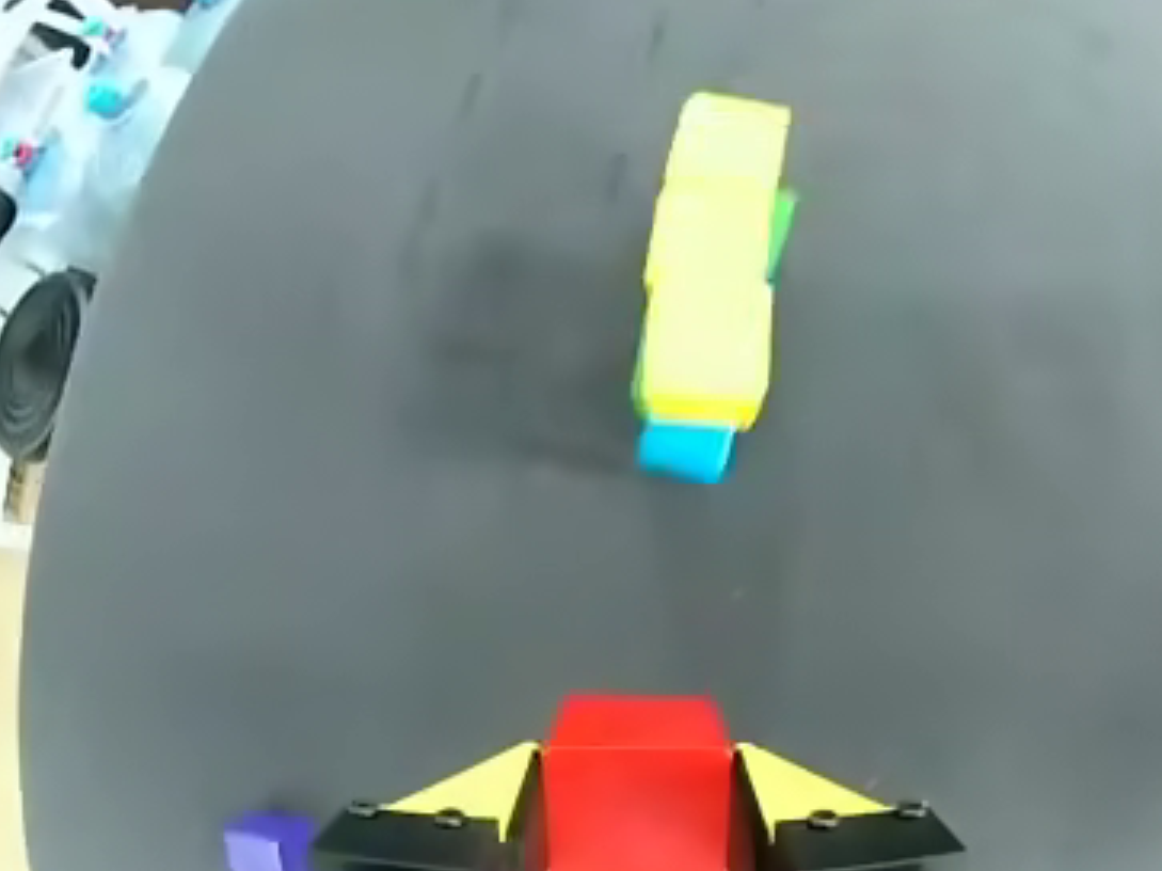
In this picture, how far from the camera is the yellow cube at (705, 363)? Somewhere near 16.9 cm.
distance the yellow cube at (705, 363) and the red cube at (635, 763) Around 10.4 cm, point to point.
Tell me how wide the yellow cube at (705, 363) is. 3.3 cm, roughly.
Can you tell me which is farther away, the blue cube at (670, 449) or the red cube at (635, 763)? That would be the blue cube.
